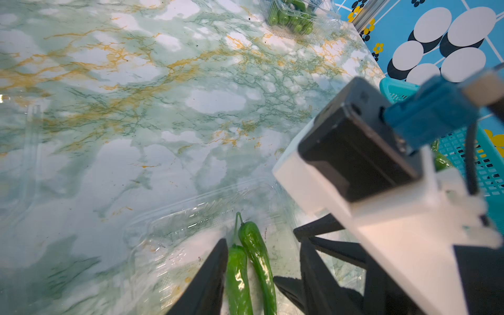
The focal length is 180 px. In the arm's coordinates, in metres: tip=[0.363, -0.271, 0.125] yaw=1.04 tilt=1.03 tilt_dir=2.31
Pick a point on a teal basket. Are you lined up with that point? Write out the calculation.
Teal basket: at (396, 90)
Spot straight below the gripper: (214, 248)
Error right in the image ≈ 0.241 m
Error up in the image ≈ 0.208 m
Image right, in the arm's axes = (cos(yaw), sin(yaw)) = (cos(1.04), sin(1.04)) = (0.506, 0.862)
Image up, in the arm's axes = (-sin(yaw), cos(yaw)) = (-0.862, 0.506)
Move = error right · image right + error up · image up = 0.241 · (0.506, 0.862) + 0.208 · (-0.862, 0.506) = (-0.057, 0.313) m
Target = tip + move = (0.363, -0.271) + (-0.057, 0.313) = (0.306, 0.042) m
Length of the move = √((-0.057)² + 0.313²) = 0.318 m
Lined up (within 0.02 m)? 0.318 ≥ 0.02, so no
